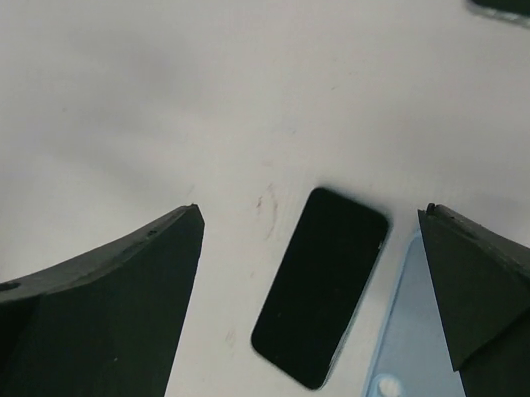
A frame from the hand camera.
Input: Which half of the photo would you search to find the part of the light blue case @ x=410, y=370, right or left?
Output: right
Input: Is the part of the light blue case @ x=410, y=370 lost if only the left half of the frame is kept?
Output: yes
